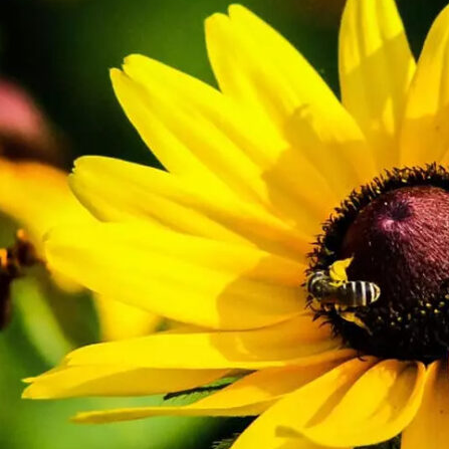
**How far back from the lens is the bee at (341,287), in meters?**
0.173 meters

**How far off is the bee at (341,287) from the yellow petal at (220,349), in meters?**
0.012 meters

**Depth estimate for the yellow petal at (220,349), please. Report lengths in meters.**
0.174 meters

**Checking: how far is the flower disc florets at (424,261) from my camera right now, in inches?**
6.9 inches

